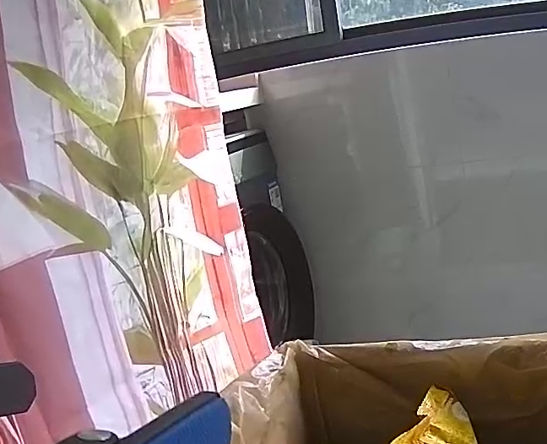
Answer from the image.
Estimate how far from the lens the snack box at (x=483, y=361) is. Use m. 0.446 meters or so.
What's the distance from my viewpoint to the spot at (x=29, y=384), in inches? I'd say 8.8 inches.
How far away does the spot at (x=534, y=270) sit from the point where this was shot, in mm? The spot at (x=534, y=270) sits about 1480 millimeters away.
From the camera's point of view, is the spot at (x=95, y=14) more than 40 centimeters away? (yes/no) yes
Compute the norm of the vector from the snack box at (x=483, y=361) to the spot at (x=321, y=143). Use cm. That's roughly 123.7 centimeters.
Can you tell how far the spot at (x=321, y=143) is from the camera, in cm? It's roughly 164.2 centimeters from the lens.
